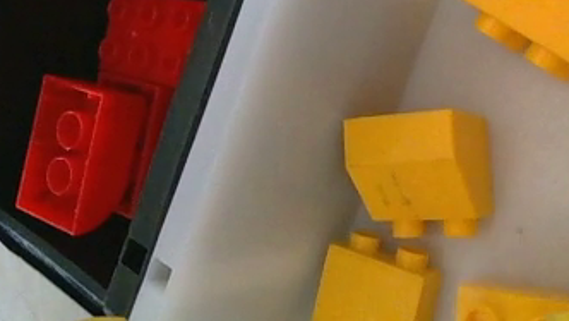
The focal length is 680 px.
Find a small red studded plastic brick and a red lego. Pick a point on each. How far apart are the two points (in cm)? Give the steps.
Small red studded plastic brick: at (153, 26), depth ≈ 24.4 cm
Red lego: at (88, 124), depth ≈ 22.4 cm
Offset across the image ≈ 3.9 cm
Depth offset = 24.4 − 22.4 = 2.0 cm
Straight-line distance = √(offset across the image² + depth offset²) = √(3.9² + 2.0²) = 4.4 cm
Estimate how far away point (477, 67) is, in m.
0.204
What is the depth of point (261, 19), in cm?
15.4
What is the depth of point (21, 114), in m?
0.247
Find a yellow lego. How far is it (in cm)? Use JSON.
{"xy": [549, 12], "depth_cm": 16.2}
